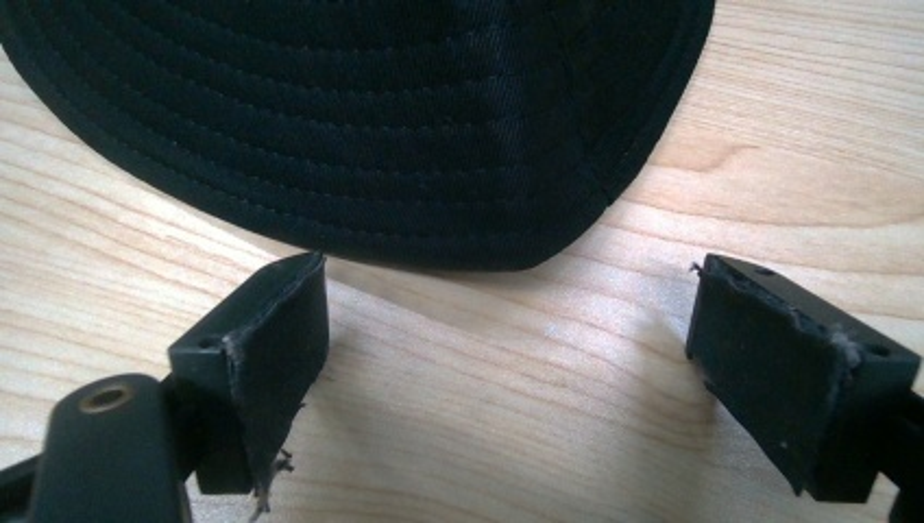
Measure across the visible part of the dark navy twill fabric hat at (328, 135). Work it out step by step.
Real size ≈ 15.5 cm
Edge pixels: (79, 135), (659, 135)
Size in pixels = 659 - 79 = 580 px
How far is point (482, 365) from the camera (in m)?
0.10
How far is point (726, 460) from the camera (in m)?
0.09
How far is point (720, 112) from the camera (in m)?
0.14
